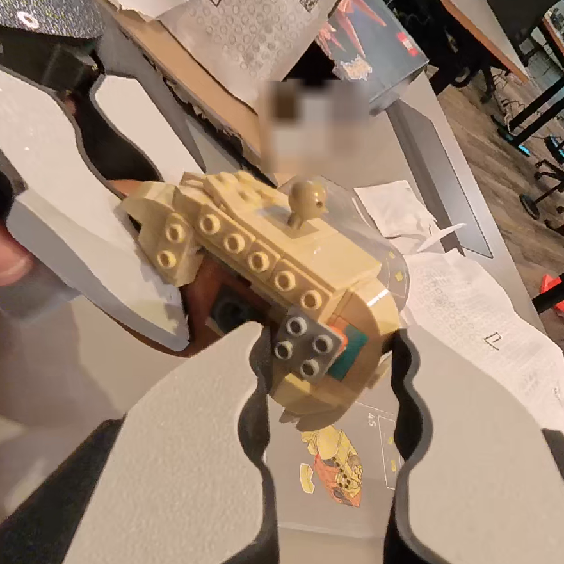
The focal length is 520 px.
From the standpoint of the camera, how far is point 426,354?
0.109m

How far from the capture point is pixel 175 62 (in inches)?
17.83

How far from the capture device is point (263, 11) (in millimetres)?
438

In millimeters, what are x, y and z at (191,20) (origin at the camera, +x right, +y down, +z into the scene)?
(-66, -198, 459)

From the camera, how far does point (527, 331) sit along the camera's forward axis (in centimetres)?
50.2

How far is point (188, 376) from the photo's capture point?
10.5cm

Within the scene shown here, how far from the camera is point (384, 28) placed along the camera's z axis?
24.54 inches

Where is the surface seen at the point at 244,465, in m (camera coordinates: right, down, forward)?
(-0.005, 0.030, 0.080)

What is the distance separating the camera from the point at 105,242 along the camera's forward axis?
5.80 inches

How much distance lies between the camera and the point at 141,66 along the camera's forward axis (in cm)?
21.1

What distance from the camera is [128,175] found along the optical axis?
187mm
